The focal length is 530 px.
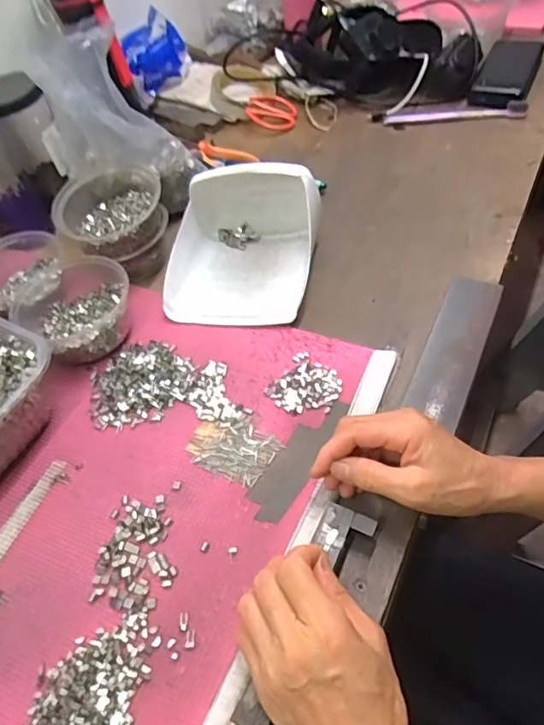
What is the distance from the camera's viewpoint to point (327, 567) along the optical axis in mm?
349

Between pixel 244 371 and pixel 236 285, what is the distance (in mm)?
122

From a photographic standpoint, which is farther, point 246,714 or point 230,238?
point 230,238

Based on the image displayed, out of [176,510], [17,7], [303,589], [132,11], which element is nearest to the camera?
[303,589]

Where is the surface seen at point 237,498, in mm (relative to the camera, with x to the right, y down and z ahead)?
(-28, 108, 423)

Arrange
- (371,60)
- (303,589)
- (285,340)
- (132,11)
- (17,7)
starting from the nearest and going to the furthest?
(303,589), (285,340), (17,7), (371,60), (132,11)

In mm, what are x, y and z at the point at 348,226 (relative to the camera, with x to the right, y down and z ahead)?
(89, -158, 621)

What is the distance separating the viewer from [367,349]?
1.618ft

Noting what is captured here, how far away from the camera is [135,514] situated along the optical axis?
424mm

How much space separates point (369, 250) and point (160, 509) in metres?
0.358

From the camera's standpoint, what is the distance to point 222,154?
728 mm

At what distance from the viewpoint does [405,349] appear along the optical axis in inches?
19.73

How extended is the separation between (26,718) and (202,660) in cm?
12.0

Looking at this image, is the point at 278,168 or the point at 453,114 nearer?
the point at 278,168

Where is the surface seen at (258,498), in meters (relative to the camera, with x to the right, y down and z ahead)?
(-0.010, 0.108, 0.420)

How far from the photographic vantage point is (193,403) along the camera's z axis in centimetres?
48.3

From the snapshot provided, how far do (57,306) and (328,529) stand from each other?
0.370m

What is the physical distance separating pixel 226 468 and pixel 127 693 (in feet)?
0.554

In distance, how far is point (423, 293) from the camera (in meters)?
0.540

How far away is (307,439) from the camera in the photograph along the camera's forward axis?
445 millimetres

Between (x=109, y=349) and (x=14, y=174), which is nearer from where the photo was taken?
(x=109, y=349)

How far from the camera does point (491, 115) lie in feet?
2.342

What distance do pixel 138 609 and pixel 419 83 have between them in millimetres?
733
